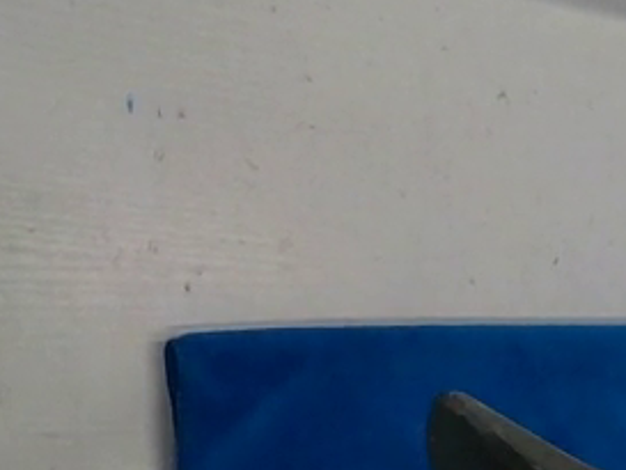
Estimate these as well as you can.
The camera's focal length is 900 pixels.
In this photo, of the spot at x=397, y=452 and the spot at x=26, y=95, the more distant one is the spot at x=397, y=452.
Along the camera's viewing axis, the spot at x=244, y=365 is twenty-nine centimetres out.
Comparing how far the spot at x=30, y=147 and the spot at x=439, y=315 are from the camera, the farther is the spot at x=439, y=315.
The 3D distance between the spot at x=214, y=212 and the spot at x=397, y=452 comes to eleven centimetres.
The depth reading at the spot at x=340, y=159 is thirty-three centimetres.
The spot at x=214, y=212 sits thirty centimetres from the camera.
